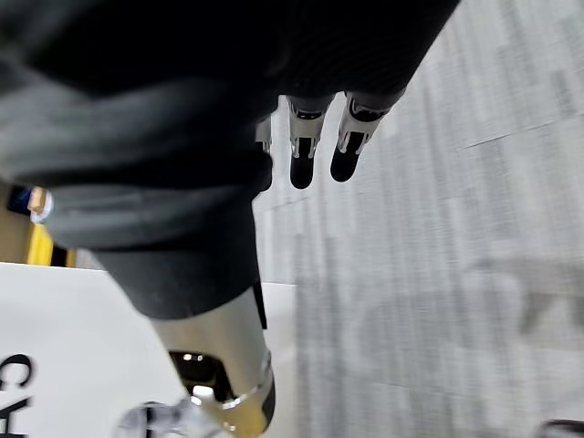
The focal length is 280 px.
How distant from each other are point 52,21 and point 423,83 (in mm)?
686

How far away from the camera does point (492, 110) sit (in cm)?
48.3

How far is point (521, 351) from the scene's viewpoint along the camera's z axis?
0.41 m

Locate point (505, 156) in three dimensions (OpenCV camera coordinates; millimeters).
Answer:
(379, -122, 461)

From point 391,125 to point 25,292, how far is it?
68.3 cm

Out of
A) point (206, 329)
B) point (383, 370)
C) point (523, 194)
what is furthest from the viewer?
point (383, 370)

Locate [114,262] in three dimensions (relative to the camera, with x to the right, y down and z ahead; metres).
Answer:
(-0.033, 0.007, 0.055)

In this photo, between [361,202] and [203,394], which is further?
[361,202]

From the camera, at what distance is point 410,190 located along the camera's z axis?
559 mm

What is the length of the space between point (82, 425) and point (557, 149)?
0.77 meters

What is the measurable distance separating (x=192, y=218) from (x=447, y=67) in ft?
2.23

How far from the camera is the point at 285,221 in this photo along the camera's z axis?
2.562ft

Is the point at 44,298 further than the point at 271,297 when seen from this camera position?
No

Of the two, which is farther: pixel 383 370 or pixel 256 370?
pixel 383 370

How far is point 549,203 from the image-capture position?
415 millimetres

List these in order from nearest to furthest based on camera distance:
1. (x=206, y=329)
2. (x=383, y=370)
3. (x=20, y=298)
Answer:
(x=206, y=329) < (x=20, y=298) < (x=383, y=370)

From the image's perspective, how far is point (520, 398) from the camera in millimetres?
401

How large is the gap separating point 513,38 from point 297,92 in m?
0.65

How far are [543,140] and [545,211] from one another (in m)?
0.12

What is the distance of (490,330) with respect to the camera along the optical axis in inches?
17.30

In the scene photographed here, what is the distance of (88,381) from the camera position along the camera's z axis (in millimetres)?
351

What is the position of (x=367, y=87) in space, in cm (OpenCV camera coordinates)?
(2.2, -3.7, 7.1)

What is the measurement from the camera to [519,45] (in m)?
0.47
